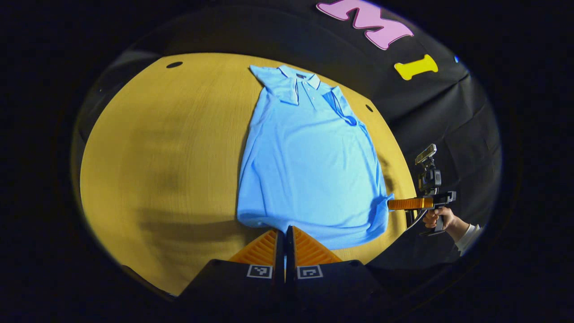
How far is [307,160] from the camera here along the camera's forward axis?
0.802 ft

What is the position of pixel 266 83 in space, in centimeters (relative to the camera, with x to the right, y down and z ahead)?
(-5.8, -22.6, 29.9)

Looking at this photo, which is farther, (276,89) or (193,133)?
(276,89)

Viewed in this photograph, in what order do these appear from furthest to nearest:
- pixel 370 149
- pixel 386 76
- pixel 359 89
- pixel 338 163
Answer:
pixel 359 89 → pixel 386 76 → pixel 370 149 → pixel 338 163

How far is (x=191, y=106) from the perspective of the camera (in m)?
0.193

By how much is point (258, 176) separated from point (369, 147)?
34.0cm

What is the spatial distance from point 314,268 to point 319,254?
27mm

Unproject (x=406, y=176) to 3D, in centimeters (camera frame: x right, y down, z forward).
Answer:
(51.1, 6.1, 47.6)

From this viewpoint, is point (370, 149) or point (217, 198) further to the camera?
point (370, 149)

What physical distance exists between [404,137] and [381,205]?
0.663 metres

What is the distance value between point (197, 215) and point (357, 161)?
32.9 centimetres

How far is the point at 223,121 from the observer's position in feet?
0.684

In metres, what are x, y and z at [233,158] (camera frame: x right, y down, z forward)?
(-0.077, -0.009, 0.190)

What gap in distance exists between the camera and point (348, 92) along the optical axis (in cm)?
57.1

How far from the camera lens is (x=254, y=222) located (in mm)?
150

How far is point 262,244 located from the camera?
0.099 m

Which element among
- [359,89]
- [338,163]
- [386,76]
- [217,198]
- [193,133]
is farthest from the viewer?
[359,89]

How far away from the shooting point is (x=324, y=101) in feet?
1.276

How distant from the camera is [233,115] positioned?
223 mm

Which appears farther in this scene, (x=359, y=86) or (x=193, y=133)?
(x=359, y=86)

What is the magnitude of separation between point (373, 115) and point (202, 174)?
0.734m

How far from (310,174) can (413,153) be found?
29.61 inches

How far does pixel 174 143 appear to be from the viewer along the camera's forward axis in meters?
0.155
